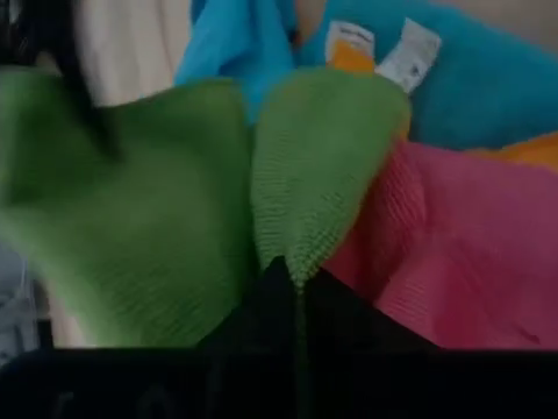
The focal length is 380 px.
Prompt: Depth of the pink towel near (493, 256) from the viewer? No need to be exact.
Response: about 139 millimeters

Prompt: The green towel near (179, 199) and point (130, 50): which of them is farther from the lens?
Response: point (130, 50)

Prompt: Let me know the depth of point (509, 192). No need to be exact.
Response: about 139 millimeters

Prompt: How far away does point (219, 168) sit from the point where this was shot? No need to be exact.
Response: about 139 millimeters

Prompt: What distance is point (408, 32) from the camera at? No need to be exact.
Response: about 185 millimeters

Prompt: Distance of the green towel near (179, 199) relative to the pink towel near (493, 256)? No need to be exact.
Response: about 114 millimeters

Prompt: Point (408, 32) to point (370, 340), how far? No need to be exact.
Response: about 170 millimeters

